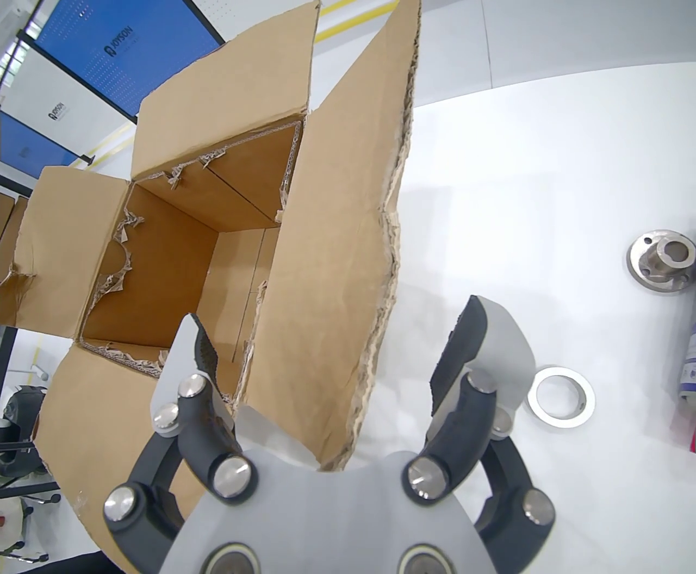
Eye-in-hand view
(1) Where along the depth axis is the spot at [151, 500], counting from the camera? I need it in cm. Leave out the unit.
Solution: 6.3
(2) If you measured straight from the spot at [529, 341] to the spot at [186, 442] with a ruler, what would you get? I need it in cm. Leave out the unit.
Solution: 27.6
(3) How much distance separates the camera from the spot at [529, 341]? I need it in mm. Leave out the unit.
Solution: 238
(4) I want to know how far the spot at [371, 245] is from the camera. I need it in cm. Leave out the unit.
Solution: 11.2
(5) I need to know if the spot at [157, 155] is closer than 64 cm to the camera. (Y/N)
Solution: Y.
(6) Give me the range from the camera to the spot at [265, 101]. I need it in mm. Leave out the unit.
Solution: 236
